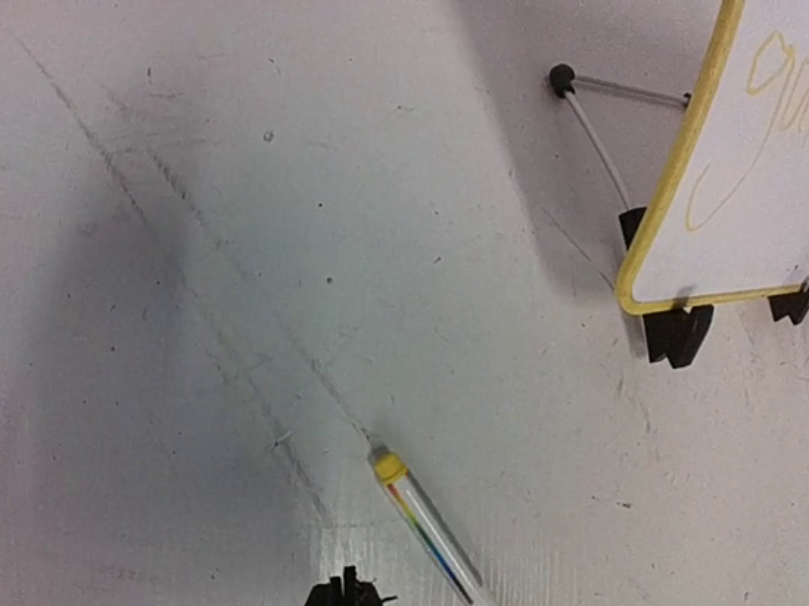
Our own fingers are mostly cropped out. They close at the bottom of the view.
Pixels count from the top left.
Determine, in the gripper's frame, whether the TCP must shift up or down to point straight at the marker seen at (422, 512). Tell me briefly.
Go down.
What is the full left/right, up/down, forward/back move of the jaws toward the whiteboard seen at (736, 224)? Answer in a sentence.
In the tool frame, the whiteboard seen at (736, 224) is offset from the fingertips by 16.0 centimetres right, 6.3 centimetres up and 10.5 centimetres forward.
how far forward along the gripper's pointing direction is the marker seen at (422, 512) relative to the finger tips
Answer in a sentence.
Ignoring sideways offset, the marker seen at (422, 512) is ahead of the fingertips along the approach axis by 6.8 centimetres.
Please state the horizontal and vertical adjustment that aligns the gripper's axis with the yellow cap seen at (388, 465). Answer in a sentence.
It's 1.3 centimetres right and 2.5 centimetres down in the gripper's frame.
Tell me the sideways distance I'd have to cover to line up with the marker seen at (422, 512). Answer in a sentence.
Measured sideways from the fingers, the position of the marker seen at (422, 512) is 2.6 centimetres right.
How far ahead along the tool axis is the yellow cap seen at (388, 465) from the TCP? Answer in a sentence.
Counting only the direction the gripper points, the yellow cap seen at (388, 465) is ahead of the jaw tips by 7.6 centimetres.
